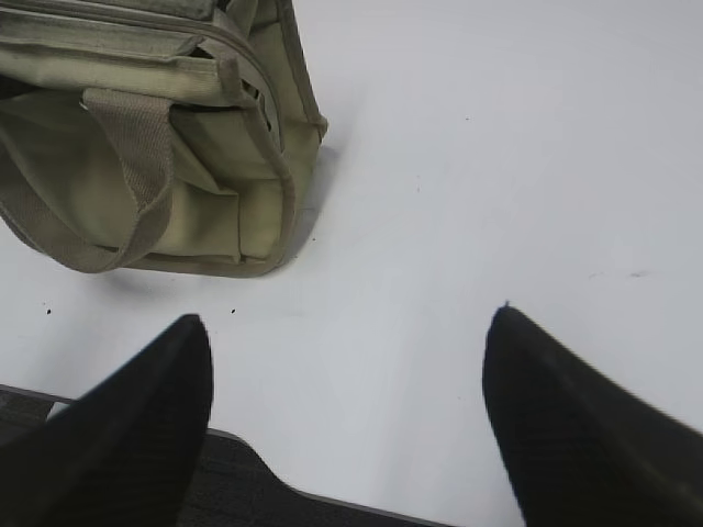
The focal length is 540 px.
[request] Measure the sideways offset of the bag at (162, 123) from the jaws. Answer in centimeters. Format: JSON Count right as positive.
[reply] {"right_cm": -9.5}
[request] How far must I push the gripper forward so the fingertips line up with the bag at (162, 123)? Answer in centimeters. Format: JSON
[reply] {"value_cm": 19.0}
